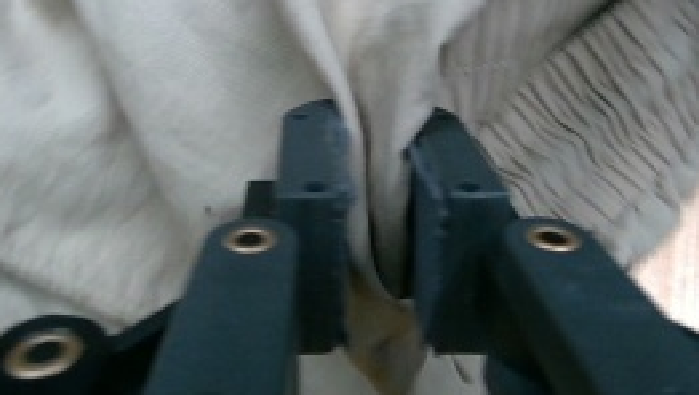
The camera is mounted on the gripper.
Checking the surface at 601,137 against the surface at 22,281, the farther from the camera turns out to be the surface at 601,137.
Straight-line distance, the surface at 580,180 to the surface at 22,281: 15.6 centimetres.
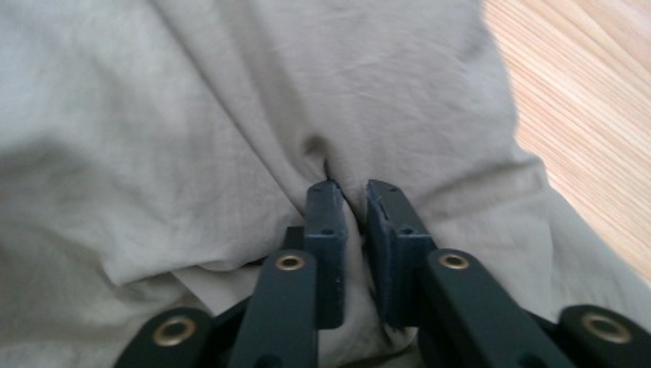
Checking the surface at 103,246 against the surface at 573,26, the farther from the camera turns out to be the surface at 573,26.
Straight-line distance, the surface at 320,72 to the surface at 244,106: 3.2 centimetres.
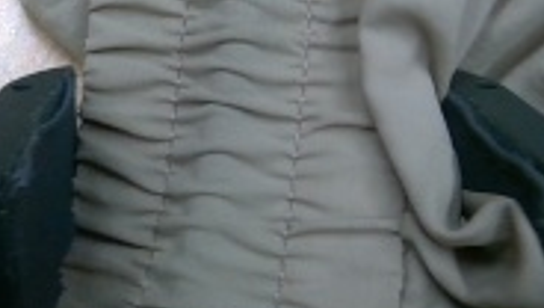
Checking the surface at 10,208 against the surface at 412,223, the farther from the camera turns out to be the surface at 412,223.
Straight-line distance, the surface at 10,208 to the surface at 240,87: 4.0 centimetres.
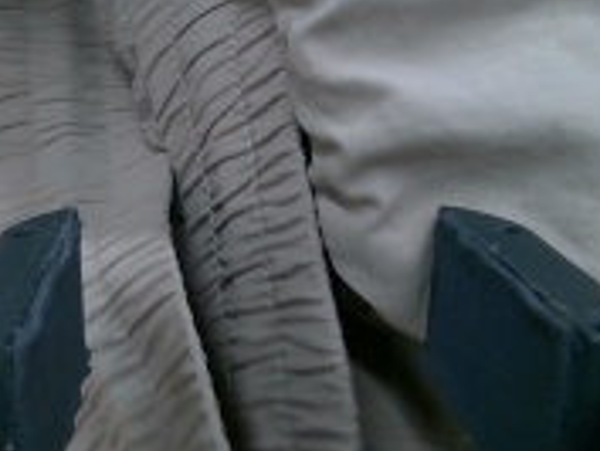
Checking the surface at 530,42 against the surface at 411,327, the farther from the camera turns out to be the surface at 530,42.
Straight-line distance, the surface at 550,201 to the surface at 503,38: 3.3 centimetres.
